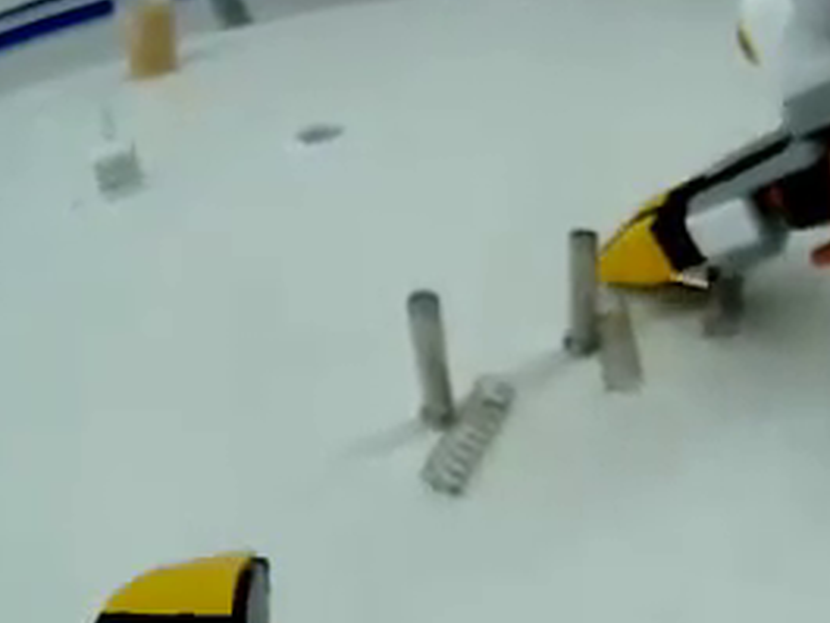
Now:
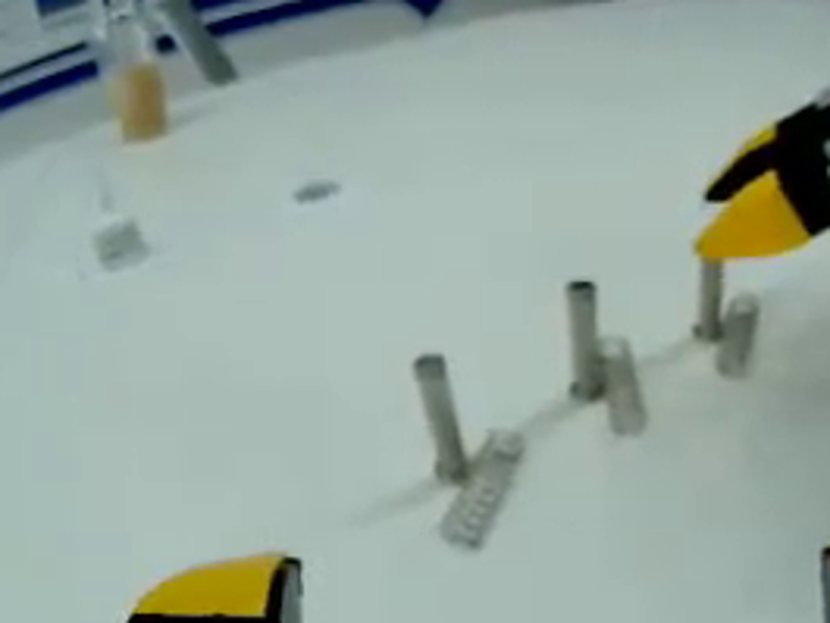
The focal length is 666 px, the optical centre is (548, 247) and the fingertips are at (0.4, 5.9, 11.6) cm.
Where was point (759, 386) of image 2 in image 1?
[751, 356]
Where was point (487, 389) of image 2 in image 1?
[481, 333]
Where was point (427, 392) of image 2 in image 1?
[418, 332]
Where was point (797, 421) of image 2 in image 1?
[790, 394]
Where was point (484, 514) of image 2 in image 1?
[469, 461]
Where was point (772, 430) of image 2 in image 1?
[765, 401]
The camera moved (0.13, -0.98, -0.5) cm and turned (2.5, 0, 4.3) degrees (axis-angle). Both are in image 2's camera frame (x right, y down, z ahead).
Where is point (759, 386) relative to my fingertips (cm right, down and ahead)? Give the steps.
Same point in image 1: (751, 356)
Lens distortion: too large to triangulate
Estimated depth ~ 29.2 cm
Right of the camera ~ 9.7 cm
Down from the camera ~ 6.4 cm
Offset = (right, down, depth) - fingertips = (9.7, 6.4, 29.2) - (0.4, 5.9, 11.6) = (9.3, 0.5, 17.6) cm
Would the fingertips close on that exact spot? no
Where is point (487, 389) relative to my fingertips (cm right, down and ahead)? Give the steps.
Same point in image 1: (481, 333)
Lens distortion: too large to triangulate
Estimated depth ~ 30.5 cm
Right of the camera = (x - centre x) * depth / focal length = (487 - 548) * 30.5 / 666 = -2.8 cm
Down from the camera = (y - centre y) * depth / focal length = (389 - 247) * 30.5 / 666 = 6.5 cm
Offset = (right, down, depth) - fingertips = (-2.8, 6.5, 30.5) - (0.4, 5.9, 11.6) = (-3.2, 0.6, 18.9) cm
Would the fingertips close on that exact spot? no
